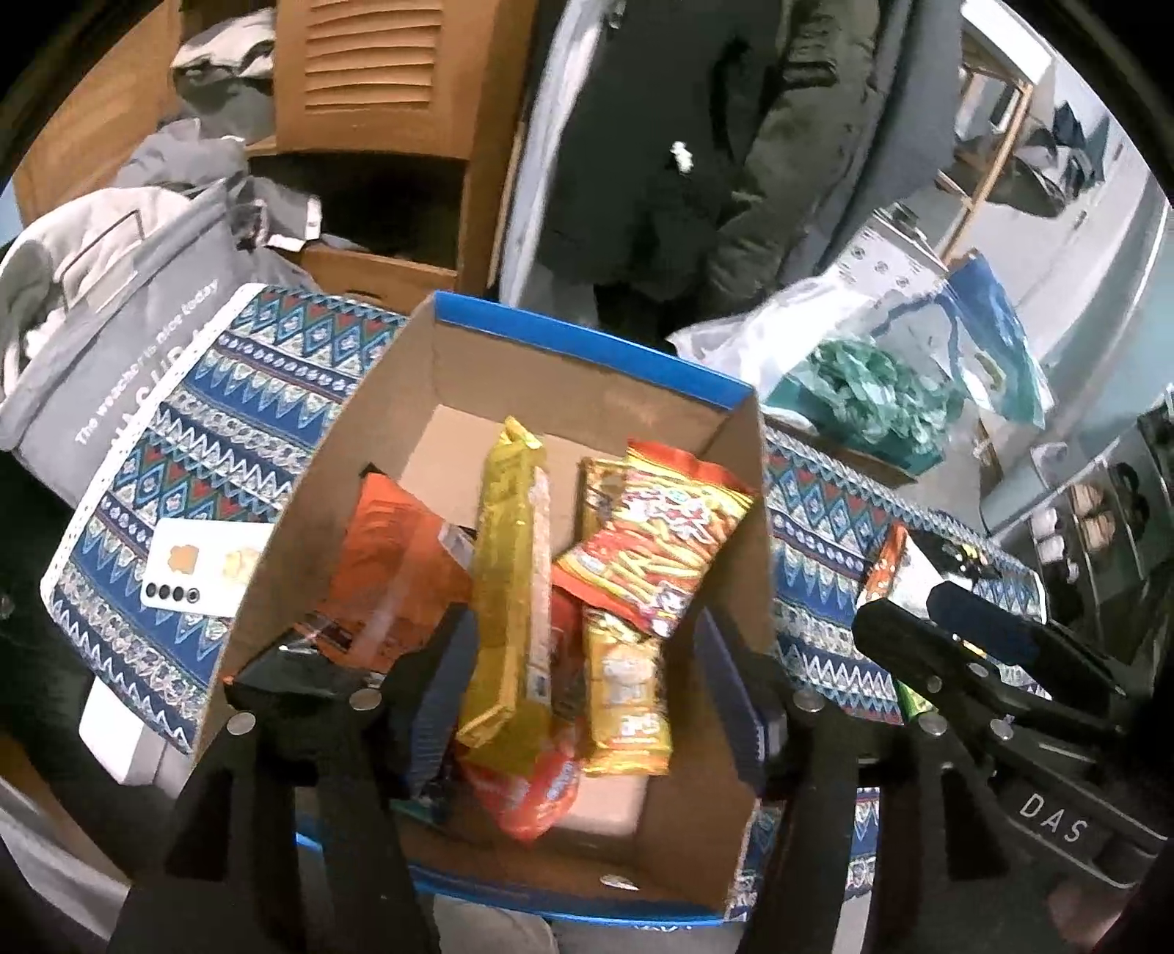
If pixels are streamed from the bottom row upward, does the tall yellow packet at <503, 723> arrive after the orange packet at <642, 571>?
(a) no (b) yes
(a) no
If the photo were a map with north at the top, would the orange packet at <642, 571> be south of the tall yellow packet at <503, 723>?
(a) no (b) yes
(a) no
